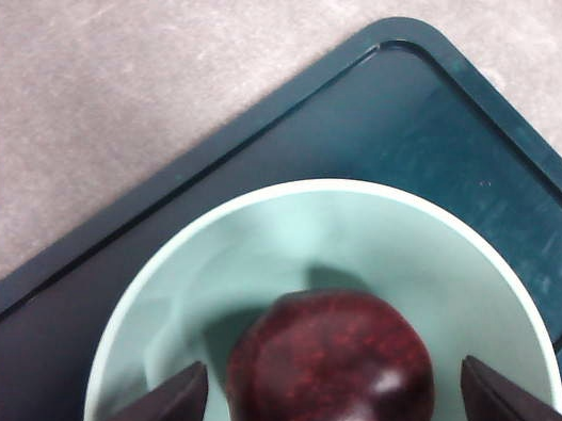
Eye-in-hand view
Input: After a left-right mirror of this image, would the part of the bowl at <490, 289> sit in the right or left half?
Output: left
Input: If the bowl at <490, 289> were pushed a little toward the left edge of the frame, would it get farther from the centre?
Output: no
